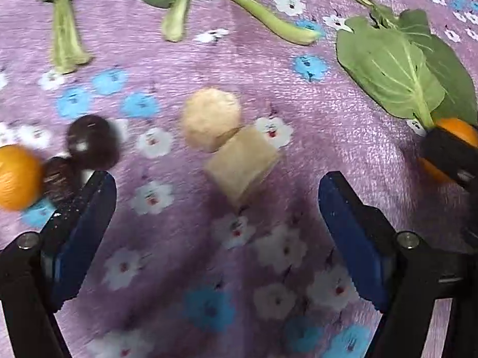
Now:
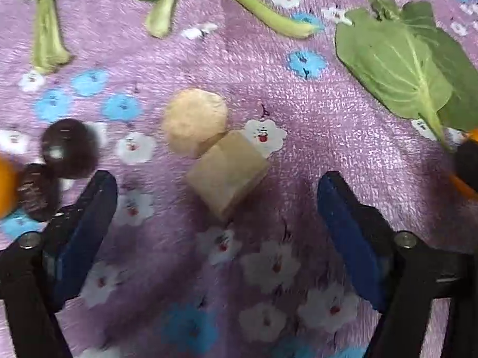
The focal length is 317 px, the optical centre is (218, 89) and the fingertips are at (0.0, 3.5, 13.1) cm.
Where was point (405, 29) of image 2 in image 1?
[401, 37]
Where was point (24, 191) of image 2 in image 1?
[50, 181]
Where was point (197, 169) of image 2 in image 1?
[214, 161]
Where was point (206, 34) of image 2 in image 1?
[218, 38]
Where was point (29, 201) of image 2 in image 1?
[54, 192]
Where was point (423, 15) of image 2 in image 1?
[419, 23]
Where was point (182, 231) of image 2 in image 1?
[199, 218]
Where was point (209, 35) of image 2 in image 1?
[221, 40]
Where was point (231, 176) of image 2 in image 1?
[246, 167]
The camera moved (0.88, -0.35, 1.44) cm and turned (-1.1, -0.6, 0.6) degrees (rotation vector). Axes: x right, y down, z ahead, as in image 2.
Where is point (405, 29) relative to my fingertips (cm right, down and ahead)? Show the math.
Same point in image 1: (401, 37)
Lens distortion: too large to triangulate
Depth ≈ 18.9 cm
Right of the camera ≈ 13.0 cm
Down from the camera ≈ -4.2 cm
From the fingertips = (right, down, depth) - fingertips = (13.0, -4.2, 18.9) - (0.0, 3.5, 13.1) = (13.0, -7.7, 5.8) cm
Is that point where the fingertips would close? no
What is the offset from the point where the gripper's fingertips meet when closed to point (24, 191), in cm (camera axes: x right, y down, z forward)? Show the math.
Same point in image 1: (50, 181)
Lens distortion: too large to triangulate
Depth ≈ 11.4 cm
Right of the camera ≈ -8.4 cm
Down from the camera ≈ 4.4 cm
From the fingertips = (right, down, depth) - fingertips = (-8.4, 4.4, 11.4) - (0.0, 3.5, 13.1) = (-8.4, 0.9, -1.7) cm
Is that point where the fingertips would close? no
